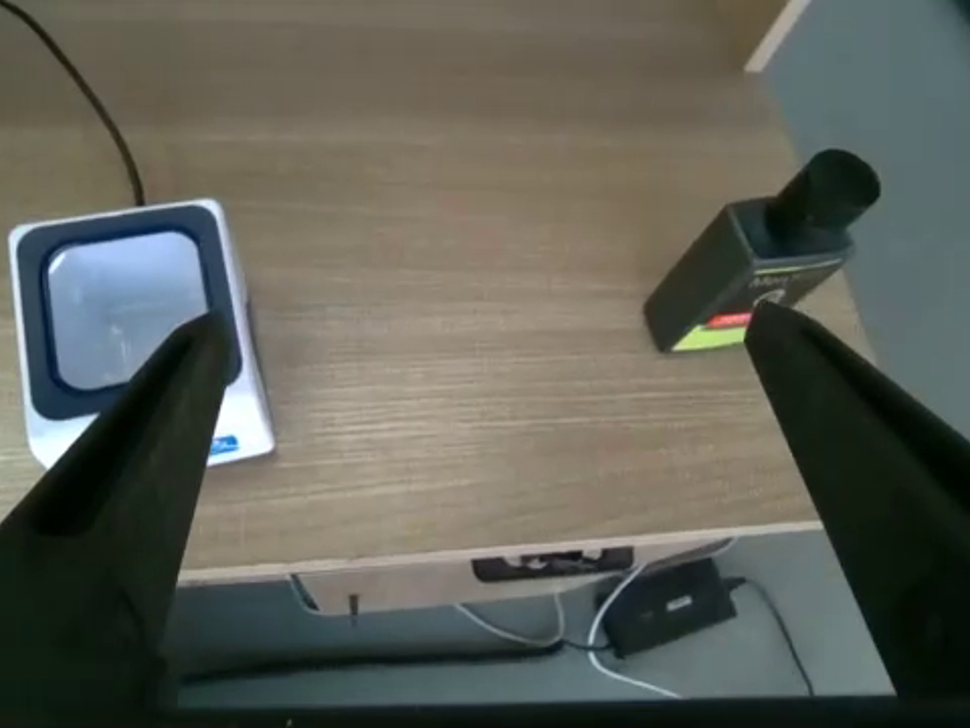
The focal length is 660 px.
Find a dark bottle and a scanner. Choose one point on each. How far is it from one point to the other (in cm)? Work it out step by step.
Dark bottle: pixel (760, 274), depth ≈ 31.0 cm
Scanner: pixel (122, 322), depth ≈ 29.3 cm
Difference across the image ≈ 29.3 cm
Depth difference = 31.0 − 29.3 = 1.7 cm
Total distance = √(difference across the image² + depth difference²) = √(29.3² + 1.7²) = 29.3 cm
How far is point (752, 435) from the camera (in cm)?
37.1
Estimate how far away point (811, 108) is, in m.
1.44
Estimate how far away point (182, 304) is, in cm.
30.0
